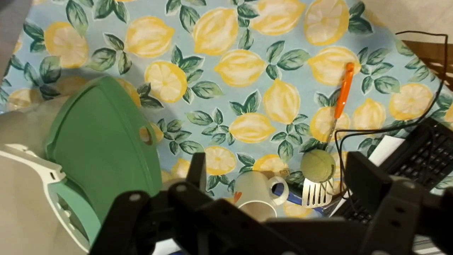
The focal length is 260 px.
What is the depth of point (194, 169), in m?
0.134
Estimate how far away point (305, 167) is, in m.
0.503
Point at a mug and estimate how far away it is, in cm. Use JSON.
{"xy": [253, 190], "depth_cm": 50.5}
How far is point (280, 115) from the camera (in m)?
0.505
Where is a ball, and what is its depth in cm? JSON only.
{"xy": [318, 165], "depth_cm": 48.6}
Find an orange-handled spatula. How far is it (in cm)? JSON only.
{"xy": [343, 90], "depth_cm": 46.9}
